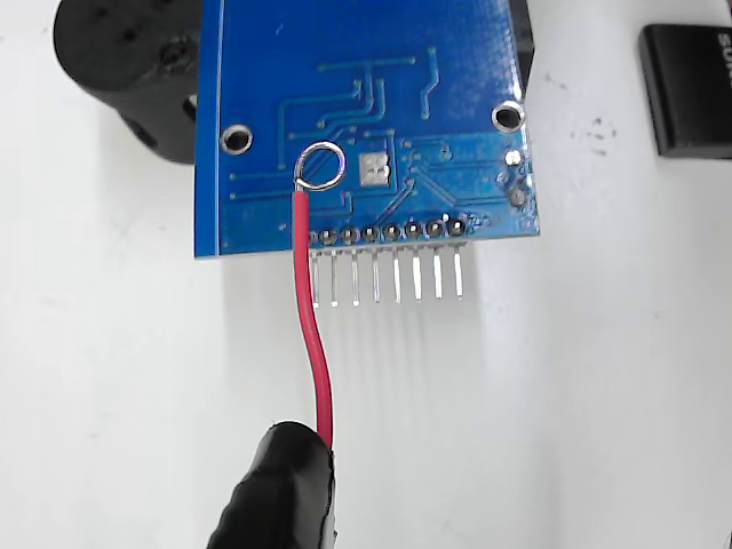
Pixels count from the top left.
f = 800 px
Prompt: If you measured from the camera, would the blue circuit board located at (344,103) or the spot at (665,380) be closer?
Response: The blue circuit board located at (344,103)

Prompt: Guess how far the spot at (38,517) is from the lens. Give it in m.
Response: About 0.270 m

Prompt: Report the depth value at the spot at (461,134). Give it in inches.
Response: About 7.7 in

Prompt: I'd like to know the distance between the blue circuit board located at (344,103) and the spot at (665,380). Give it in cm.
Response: About 14.6 cm

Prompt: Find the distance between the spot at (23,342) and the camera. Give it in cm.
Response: About 28.2 cm

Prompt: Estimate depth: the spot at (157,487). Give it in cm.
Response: About 26.8 cm

